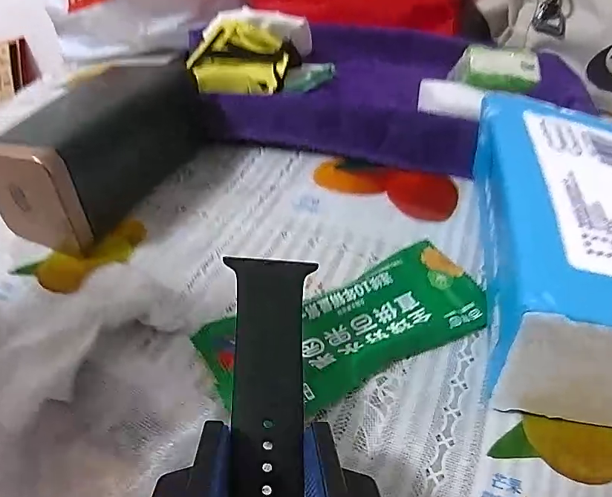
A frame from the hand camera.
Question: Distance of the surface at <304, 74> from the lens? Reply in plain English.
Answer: I'd say 35.8 centimetres.

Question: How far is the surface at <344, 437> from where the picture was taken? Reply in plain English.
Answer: 14.4 centimetres, roughly.

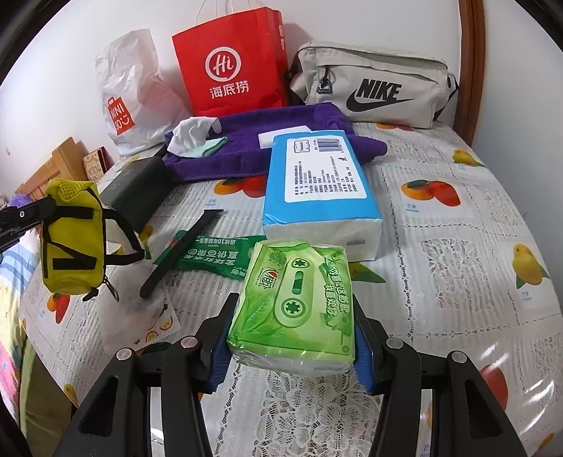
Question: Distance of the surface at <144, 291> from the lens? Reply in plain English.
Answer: I'd say 19.0 centimetres.

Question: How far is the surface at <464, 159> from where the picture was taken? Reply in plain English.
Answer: 29.8 centimetres, roughly.

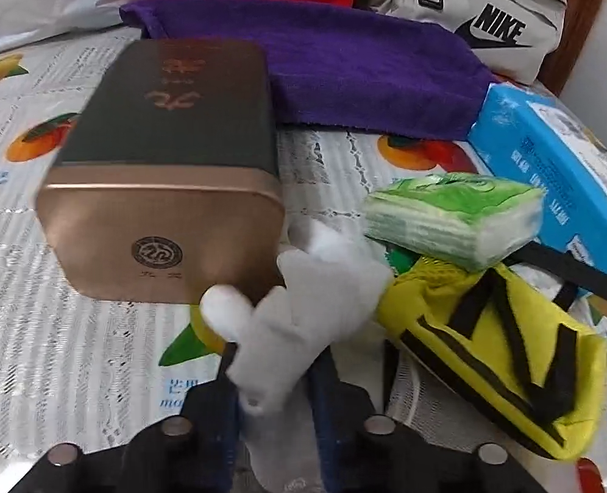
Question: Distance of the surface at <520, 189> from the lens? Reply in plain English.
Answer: I'd say 14.0 centimetres.

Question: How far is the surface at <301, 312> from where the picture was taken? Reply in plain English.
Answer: 10.6 centimetres, roughly.

